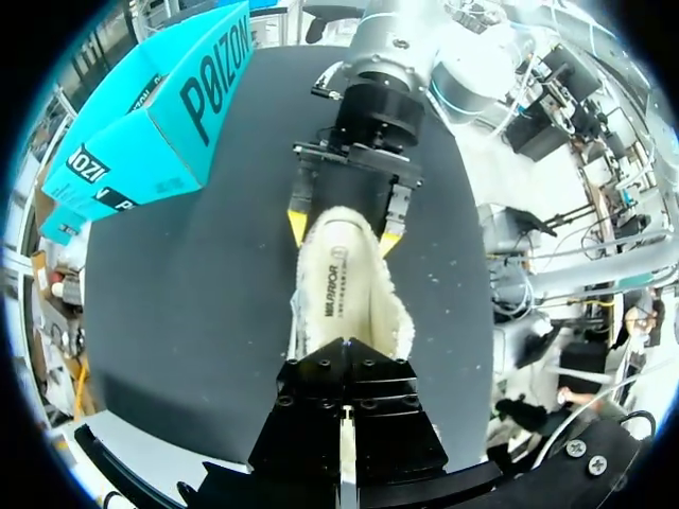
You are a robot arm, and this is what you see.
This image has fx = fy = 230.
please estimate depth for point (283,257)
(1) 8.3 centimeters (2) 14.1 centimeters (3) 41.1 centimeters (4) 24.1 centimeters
4
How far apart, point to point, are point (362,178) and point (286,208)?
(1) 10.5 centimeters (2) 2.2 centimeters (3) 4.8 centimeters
1
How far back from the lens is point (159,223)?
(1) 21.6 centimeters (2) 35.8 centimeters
1
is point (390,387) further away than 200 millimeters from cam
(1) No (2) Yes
1
